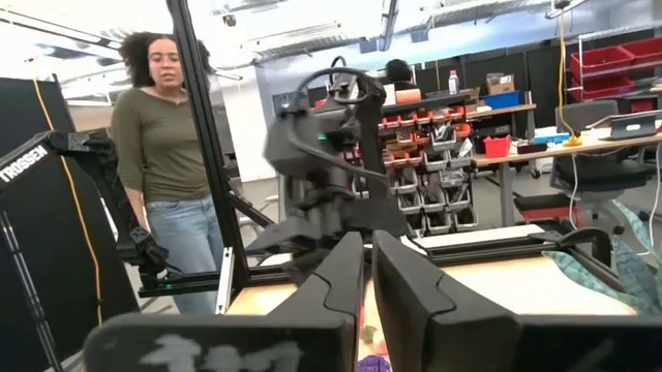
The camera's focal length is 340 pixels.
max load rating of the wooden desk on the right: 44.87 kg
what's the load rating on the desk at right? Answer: 44.87 kg
Kindly provide the distance between the surface at x=394, y=98 and the person located at x=170, y=145. Reply in plain English. Answer: As the crow flies, the surface at x=394, y=98 to the person located at x=170, y=145 is 4.5 ft.
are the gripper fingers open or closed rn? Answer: The fingers look closed, or very nearly so.
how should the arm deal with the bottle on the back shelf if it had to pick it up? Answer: grip the sides gently, keep upright
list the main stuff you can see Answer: gripper, robot arm, person, storage bins, desk, office chair, laptop or tablet
